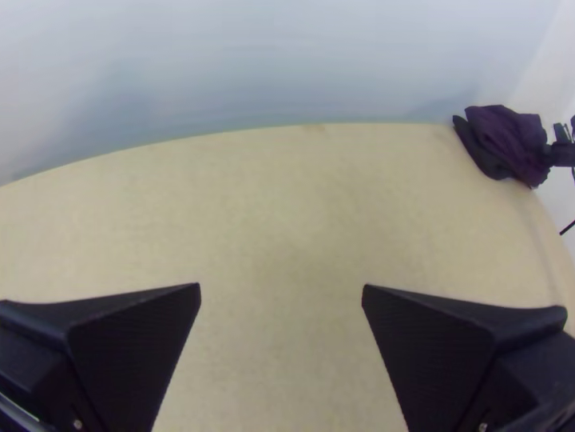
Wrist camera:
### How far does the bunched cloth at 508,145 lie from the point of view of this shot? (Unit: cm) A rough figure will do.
Looks like 47 centimeters.

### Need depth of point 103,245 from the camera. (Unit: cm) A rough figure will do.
Point 103,245 sits about 27 centimeters away.

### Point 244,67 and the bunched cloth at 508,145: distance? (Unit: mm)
Close to 601 millimeters.

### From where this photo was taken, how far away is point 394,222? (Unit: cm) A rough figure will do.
37 centimeters.

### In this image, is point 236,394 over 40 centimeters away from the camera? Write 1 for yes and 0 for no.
0

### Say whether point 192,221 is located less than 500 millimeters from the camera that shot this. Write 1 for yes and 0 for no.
1

